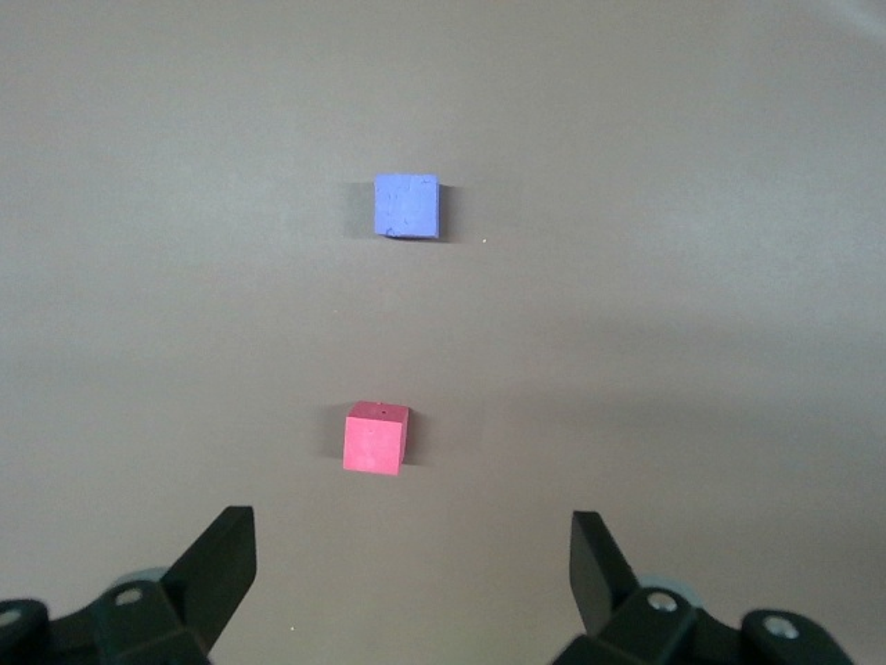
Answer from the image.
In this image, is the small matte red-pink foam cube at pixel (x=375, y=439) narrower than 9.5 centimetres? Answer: yes
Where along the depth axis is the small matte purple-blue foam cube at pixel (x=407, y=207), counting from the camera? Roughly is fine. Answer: about 53 centimetres
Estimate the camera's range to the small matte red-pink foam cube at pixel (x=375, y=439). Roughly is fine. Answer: about 57 centimetres
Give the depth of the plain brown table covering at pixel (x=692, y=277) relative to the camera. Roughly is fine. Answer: about 59 centimetres
